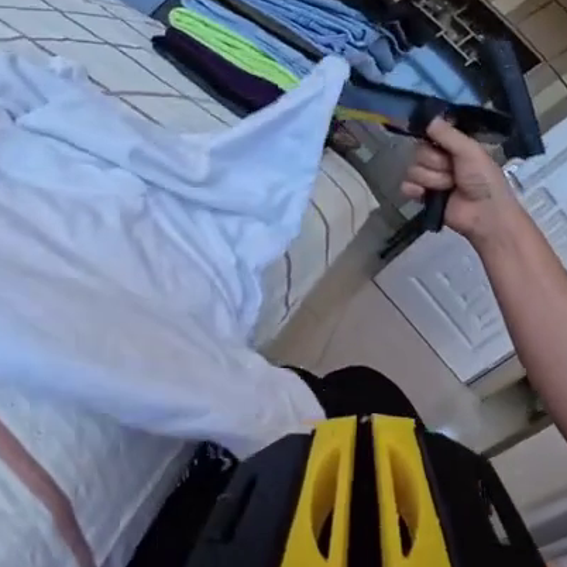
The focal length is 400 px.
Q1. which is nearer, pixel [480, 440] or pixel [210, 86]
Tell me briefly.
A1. Weighing pixel [480, 440] against pixel [210, 86] for camera distance, the nearer is pixel [210, 86].

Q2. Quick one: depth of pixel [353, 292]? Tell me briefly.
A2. Along the camera's viewing axis, pixel [353, 292] is 2.06 m out.

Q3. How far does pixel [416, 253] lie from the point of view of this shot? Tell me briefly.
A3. The camera sees pixel [416, 253] at a depth of 2.16 m.

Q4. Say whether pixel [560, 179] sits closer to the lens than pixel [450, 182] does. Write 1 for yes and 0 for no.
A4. 0

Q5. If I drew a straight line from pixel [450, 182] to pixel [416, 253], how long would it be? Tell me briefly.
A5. The 3D distance between pixel [450, 182] and pixel [416, 253] comes to 1.92 m.

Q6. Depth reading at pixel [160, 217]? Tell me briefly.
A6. Pixel [160, 217] has a depth from the camera of 0.31 m.

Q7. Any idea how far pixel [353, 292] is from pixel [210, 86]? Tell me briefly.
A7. The Euclidean distance from pixel [353, 292] to pixel [210, 86] measures 1.50 m.

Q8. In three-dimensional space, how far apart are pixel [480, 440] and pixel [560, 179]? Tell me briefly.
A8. A string stretched from pixel [480, 440] to pixel [560, 179] would measure 1.46 m.

